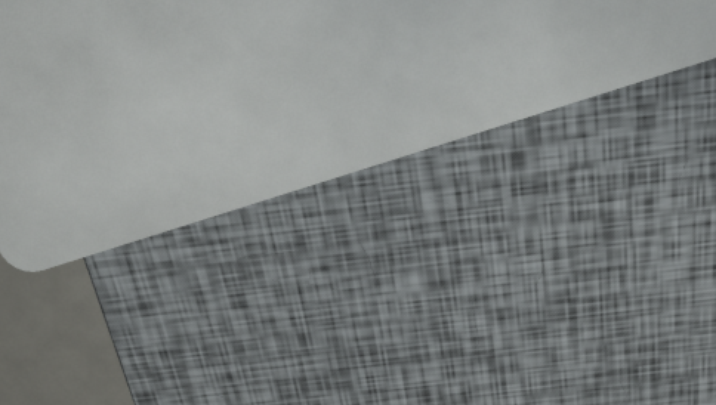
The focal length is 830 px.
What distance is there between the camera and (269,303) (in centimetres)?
40.4

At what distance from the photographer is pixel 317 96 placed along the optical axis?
35.1 cm

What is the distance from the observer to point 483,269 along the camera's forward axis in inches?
15.28

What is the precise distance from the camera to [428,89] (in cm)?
34.6

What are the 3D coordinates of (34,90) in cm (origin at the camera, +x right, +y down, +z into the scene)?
(-13.4, -4.7, 35.8)

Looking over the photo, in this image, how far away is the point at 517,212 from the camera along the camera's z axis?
0.37 m

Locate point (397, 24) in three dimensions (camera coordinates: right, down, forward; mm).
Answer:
(16, -73, 334)

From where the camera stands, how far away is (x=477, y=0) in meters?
0.33

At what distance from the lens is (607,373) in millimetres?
413

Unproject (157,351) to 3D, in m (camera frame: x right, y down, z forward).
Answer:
(-0.097, 0.072, 0.421)

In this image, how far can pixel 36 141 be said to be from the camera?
14.55 inches

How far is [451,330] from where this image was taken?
1.331 feet
